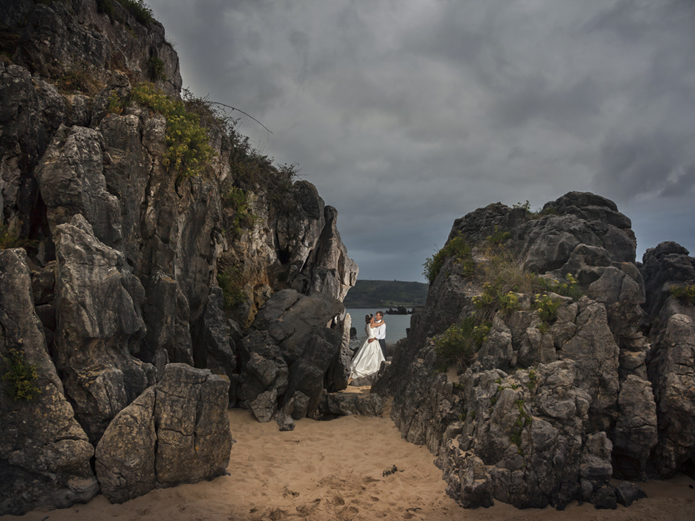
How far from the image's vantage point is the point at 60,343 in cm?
625

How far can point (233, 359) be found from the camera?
36.9 ft

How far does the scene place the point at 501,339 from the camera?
744 centimetres

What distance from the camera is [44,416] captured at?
5704 mm

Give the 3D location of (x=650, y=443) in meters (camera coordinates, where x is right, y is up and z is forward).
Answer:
(5.49, -3.33, 6.60)

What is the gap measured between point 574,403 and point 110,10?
16.4 m

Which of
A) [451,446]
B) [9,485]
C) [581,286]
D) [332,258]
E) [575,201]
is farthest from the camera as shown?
[332,258]

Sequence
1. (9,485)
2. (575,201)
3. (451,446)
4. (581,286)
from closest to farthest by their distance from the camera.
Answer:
(9,485)
(451,446)
(581,286)
(575,201)

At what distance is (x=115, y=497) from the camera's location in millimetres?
5770

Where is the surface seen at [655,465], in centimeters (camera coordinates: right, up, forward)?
(595, -395, 701)

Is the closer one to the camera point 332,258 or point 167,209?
point 167,209

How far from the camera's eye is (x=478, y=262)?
10.5 meters

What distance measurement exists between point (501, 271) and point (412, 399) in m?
3.96

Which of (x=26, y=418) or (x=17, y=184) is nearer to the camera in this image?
(x=26, y=418)

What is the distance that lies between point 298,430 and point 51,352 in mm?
5991

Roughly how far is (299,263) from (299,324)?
15.9 ft

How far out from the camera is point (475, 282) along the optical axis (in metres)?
10.2

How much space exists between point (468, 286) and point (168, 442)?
7.76 meters

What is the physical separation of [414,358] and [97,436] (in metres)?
7.78

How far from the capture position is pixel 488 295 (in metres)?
8.81

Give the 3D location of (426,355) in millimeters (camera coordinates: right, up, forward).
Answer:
(2072, -2480, 9719)

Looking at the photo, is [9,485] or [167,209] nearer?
[9,485]

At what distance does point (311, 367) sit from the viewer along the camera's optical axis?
11.3 m
